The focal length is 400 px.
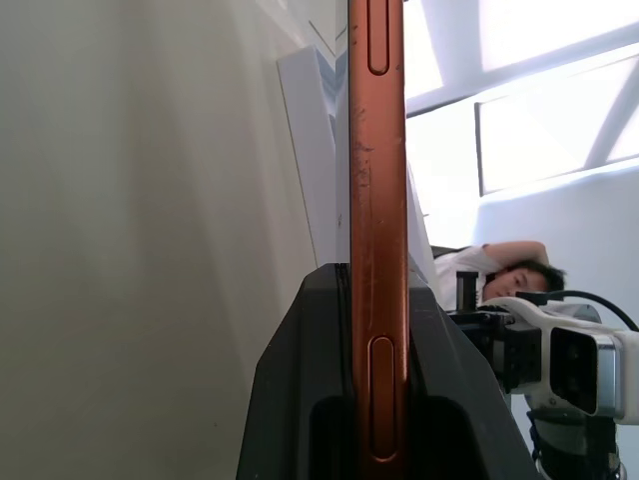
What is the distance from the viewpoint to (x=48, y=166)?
0.091 metres

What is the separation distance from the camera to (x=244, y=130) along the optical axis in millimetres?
182

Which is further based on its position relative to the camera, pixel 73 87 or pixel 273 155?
pixel 273 155

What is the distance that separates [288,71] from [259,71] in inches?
0.87

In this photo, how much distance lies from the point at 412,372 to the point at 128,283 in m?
0.078

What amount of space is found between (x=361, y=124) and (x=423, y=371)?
0.041m

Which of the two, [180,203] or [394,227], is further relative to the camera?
[180,203]

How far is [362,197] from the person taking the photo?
63mm

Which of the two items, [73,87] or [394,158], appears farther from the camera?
[73,87]

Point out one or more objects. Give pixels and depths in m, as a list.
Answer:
- phone (378, 150): 0.064 m

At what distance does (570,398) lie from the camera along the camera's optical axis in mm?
217

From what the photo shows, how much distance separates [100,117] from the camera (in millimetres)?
108

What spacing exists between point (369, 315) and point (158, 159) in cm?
9.7

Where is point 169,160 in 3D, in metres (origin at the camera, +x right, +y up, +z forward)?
(-0.051, 0.027, 0.131)

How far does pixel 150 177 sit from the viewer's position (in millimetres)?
121

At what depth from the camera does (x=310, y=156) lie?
22.8 centimetres

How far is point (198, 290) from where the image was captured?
0.130m

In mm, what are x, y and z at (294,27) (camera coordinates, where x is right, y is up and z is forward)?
(-19, 148, 270)
